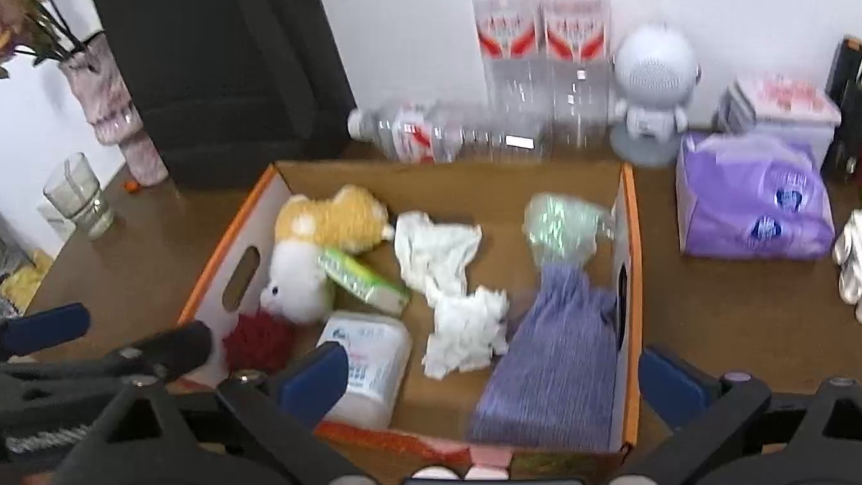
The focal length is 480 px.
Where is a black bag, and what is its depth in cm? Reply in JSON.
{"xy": [216, 42], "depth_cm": 38.1}
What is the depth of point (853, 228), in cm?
33.7
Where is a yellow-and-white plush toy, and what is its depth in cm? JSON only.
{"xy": [314, 247], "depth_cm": 37.8}
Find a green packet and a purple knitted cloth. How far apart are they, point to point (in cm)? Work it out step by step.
Green packet: pixel (361, 279), depth ≈ 34.3 cm
Purple knitted cloth: pixel (551, 370), depth ≈ 29.1 cm
Difference in the image plane ≈ 14.3 cm
Depth difference = 34.3 − 29.1 = 5.2 cm
Total distance = √(difference in the image plane² + depth difference²) = √(14.3² + 5.2²) = 15.2 cm
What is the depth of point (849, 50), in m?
0.366
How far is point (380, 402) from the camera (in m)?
0.290
